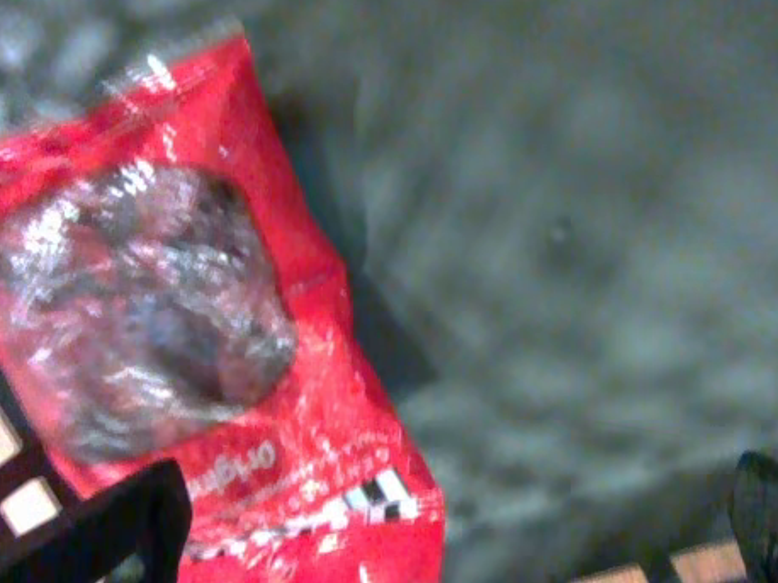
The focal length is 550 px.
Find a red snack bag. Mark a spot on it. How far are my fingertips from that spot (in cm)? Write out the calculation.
Where the fingertips would meet: pixel (458, 486), depth ≈ 9.5 cm
Red snack bag: pixel (140, 262), depth ≈ 14.3 cm
Forward = object depth − fingertip depth = 14.3 − 9.5 = 4.8 cm
Right of the fingertips ≈ -8.4 cm
Down from the fingertips ≈ -4.1 cm
Distance = √(forward² + right² + down²) = √(4.8² + (-8.4)² + (-4.1)²) = 10.5 cm
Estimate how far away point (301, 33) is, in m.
0.16
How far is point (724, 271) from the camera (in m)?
0.18
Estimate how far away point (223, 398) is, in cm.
15.2
